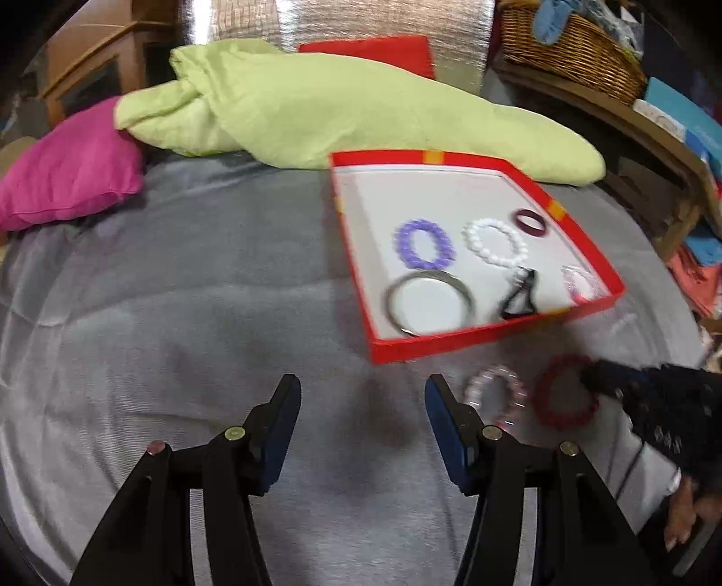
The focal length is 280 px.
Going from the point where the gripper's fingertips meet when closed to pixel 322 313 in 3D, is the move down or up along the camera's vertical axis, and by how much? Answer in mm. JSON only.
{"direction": "up", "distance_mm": 31}

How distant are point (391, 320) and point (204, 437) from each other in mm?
147

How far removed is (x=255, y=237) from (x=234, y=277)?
0.054 m

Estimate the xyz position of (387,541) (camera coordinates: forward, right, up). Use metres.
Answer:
(0.109, 0.015, -0.124)

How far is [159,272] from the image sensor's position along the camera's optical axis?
0.223 meters

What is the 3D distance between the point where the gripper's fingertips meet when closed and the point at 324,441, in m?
0.046

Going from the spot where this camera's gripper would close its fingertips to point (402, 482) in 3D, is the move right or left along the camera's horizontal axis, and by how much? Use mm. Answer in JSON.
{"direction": "right", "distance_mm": 23}

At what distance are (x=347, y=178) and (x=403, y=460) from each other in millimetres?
300

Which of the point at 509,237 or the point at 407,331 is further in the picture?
the point at 509,237

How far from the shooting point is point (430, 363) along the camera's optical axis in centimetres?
17.4

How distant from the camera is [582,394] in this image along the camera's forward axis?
0.501 feet

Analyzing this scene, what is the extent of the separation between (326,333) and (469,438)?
0.132 metres

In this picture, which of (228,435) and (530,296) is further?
(530,296)

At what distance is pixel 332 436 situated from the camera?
145 mm

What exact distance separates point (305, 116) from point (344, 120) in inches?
1.99

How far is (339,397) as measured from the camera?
0.526ft

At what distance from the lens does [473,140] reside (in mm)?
327

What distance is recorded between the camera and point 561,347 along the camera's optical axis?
0.583 feet

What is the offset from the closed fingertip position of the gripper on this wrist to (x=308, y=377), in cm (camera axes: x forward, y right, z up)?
(3.7, -3.2, -0.8)

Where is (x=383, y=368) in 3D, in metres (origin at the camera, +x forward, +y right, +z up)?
(0.172, 0.015, -0.037)

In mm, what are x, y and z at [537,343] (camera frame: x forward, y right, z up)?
(181, 136, -26)

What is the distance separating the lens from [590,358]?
0.560ft

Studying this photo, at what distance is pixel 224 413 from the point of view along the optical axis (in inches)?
5.85

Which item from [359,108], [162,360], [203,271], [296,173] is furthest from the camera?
[296,173]

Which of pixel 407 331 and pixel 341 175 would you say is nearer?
pixel 407 331

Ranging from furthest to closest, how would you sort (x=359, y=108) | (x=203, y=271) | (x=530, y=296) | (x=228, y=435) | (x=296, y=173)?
(x=296, y=173), (x=359, y=108), (x=203, y=271), (x=530, y=296), (x=228, y=435)

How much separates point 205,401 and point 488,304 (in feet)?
0.706
